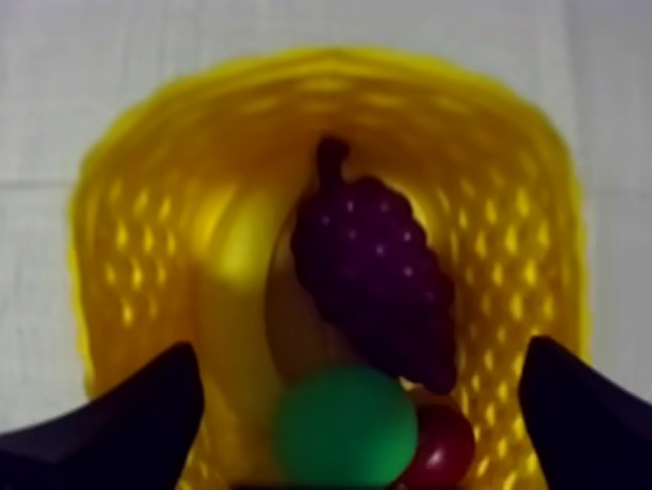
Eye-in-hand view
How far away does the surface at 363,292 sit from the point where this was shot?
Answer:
~21.7cm.
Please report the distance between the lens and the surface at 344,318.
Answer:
~22.4cm.
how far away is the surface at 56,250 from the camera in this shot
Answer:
~25.1cm.
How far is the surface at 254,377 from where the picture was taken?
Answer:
~22.7cm.
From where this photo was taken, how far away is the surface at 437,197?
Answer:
~24.1cm.
